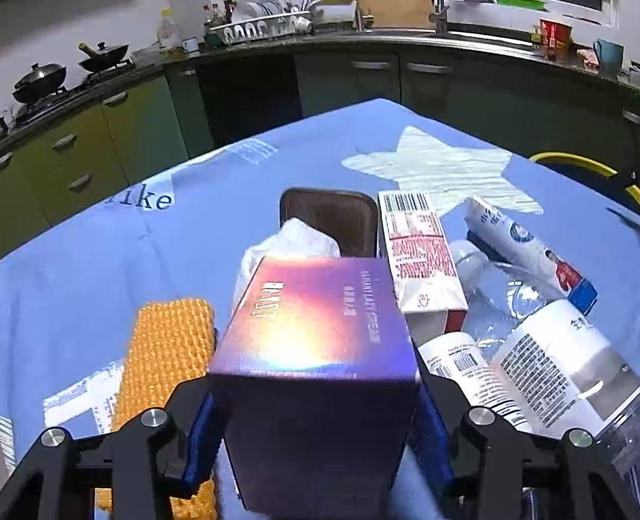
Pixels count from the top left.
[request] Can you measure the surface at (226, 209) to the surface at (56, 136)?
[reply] 1473 millimetres
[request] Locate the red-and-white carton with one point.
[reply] (417, 251)
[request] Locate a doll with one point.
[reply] I don't see the doll anywhere in the frame.
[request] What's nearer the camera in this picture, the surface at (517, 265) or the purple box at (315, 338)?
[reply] the purple box at (315, 338)
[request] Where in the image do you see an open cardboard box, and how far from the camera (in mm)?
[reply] I can't find the open cardboard box in this picture.
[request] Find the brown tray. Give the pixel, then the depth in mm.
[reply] (330, 217), 231 millimetres
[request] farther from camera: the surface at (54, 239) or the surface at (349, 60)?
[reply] the surface at (349, 60)
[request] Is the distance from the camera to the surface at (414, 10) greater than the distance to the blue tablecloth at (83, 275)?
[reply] yes
